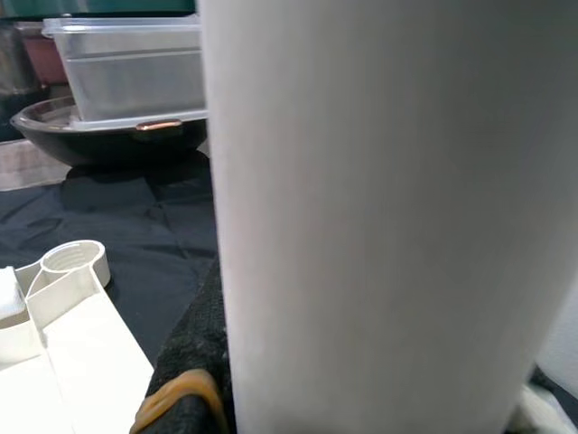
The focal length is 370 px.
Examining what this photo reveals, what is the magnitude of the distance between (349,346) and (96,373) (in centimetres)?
21.6

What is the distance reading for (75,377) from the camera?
215 millimetres

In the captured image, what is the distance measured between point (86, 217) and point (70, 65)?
0.236 meters

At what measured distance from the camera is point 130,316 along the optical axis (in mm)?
276

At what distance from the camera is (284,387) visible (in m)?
0.062

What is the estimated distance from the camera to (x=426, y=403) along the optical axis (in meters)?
0.061

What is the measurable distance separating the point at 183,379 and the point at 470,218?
0.051m

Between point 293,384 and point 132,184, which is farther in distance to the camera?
point 132,184

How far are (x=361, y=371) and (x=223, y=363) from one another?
0.97 inches

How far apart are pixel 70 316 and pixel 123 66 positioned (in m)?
0.396

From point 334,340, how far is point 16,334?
24.7cm

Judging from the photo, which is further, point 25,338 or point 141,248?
point 141,248

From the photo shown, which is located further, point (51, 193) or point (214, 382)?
point (51, 193)

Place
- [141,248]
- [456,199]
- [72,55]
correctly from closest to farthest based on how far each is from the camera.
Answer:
[456,199], [141,248], [72,55]

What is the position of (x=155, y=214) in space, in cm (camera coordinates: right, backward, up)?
(-14.9, -41.2, -0.2)

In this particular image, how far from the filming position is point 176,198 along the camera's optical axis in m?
0.448

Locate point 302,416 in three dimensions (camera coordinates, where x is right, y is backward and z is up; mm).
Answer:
(3, -63, -35)

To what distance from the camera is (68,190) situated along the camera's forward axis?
0.467 meters

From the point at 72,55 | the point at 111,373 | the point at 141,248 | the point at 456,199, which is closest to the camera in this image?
the point at 456,199

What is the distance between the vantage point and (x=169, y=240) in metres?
0.367

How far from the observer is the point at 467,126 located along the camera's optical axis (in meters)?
0.042

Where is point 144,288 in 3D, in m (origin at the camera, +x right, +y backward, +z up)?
(-0.119, -0.304, -0.063)

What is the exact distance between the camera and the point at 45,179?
49.4 cm
